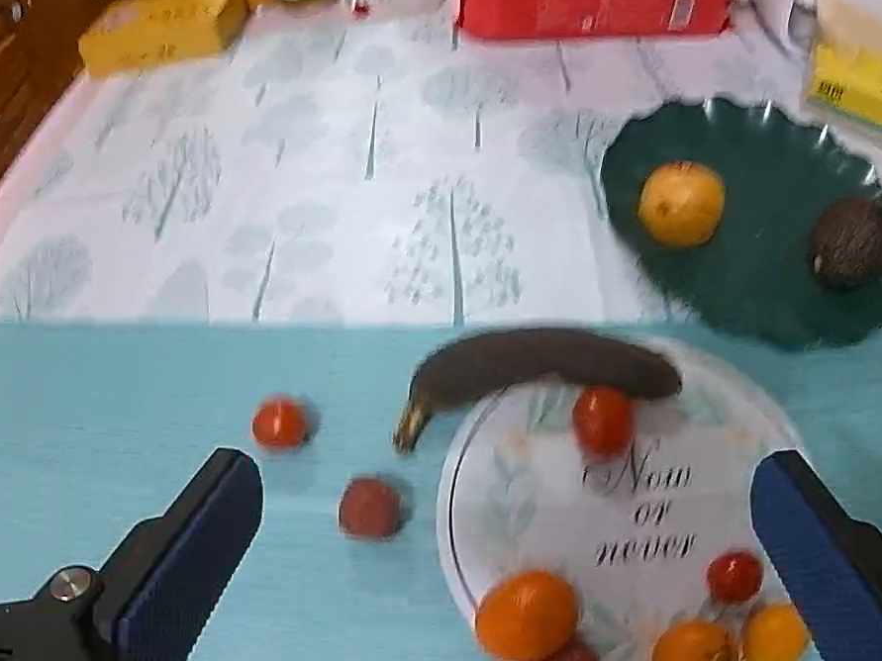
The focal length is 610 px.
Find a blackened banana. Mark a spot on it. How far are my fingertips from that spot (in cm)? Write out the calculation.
Where the fingertips would meet: at (498, 444), depth: about 13.1 cm
Blackened banana: at (539, 366), depth: about 31.2 cm
Forward = object depth - fingertip depth = 31.2 - 13.1 = 18.1 cm
Right of the fingertips: about 2.1 cm
Down from the fingertips: about 0.7 cm
Distance = sqrt(forward^2 + right^2 + down^2) = sqrt(18.1^2 + 2.1^2 + 0.7^2) = 18.2 cm
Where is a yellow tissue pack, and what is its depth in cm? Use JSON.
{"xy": [875, 82], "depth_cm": 45.3}
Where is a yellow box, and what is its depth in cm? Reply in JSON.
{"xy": [162, 38], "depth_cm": 53.1}
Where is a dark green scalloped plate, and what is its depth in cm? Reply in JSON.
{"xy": [761, 300], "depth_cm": 36.3}
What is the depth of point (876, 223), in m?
0.336
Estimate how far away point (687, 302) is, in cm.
36.9
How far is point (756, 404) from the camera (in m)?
0.324
